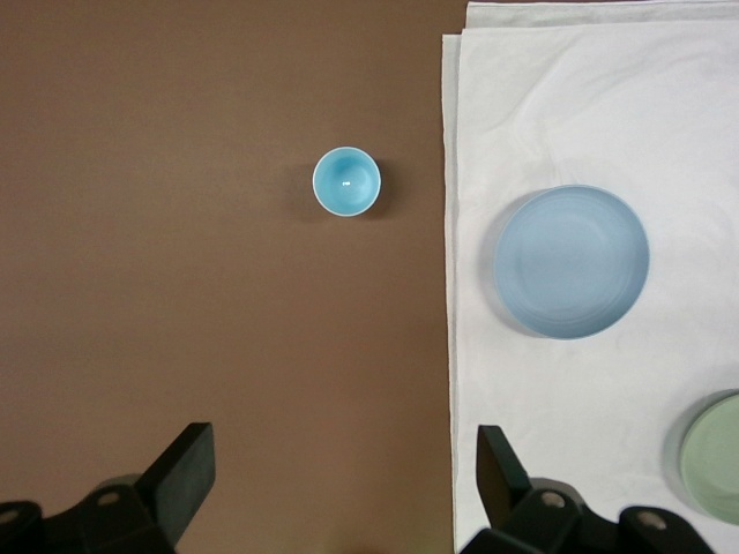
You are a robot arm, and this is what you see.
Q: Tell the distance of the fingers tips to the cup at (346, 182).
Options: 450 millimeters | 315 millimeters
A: 450 millimeters
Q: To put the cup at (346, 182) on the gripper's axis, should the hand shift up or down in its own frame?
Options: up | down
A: up
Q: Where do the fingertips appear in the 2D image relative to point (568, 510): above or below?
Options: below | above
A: above
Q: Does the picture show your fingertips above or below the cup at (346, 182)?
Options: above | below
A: below
